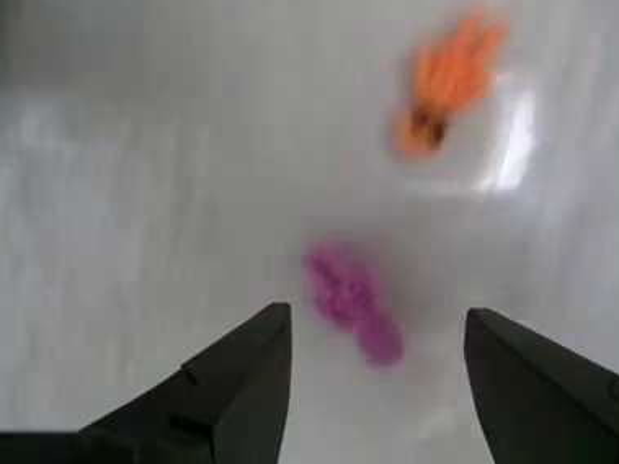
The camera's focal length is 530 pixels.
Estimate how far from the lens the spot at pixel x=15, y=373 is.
139mm

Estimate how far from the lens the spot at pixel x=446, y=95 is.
132mm

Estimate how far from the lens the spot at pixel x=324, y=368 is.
141mm

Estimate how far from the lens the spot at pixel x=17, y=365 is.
139mm

